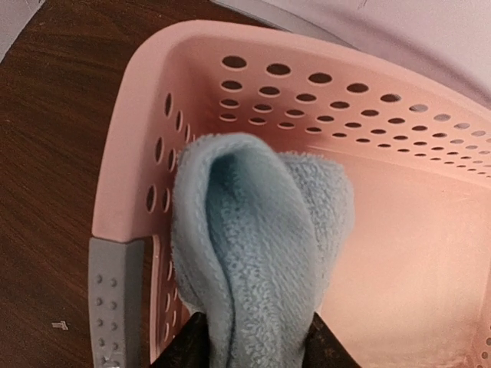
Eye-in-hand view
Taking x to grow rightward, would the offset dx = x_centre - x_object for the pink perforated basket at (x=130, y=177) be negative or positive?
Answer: positive
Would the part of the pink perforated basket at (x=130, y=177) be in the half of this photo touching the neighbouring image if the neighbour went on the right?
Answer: no
